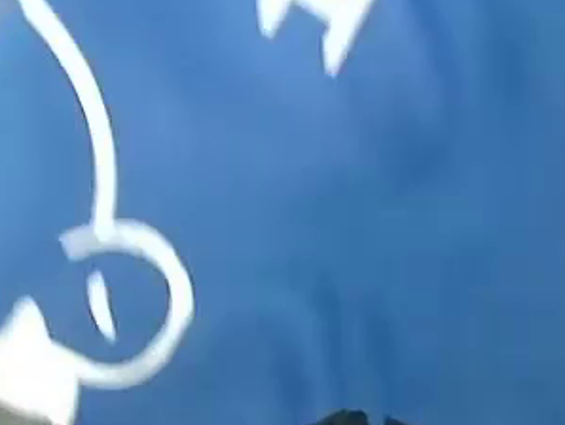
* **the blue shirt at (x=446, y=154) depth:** 7.5 in
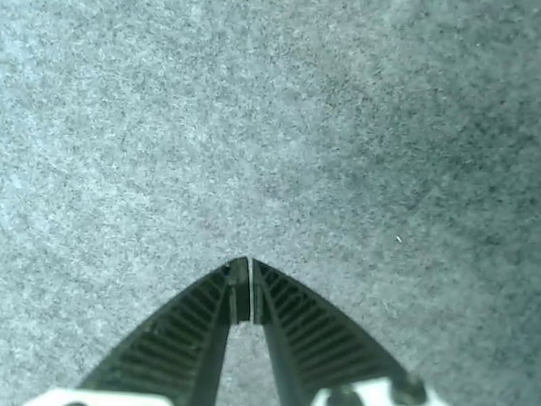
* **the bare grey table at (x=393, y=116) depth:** 7.7 in
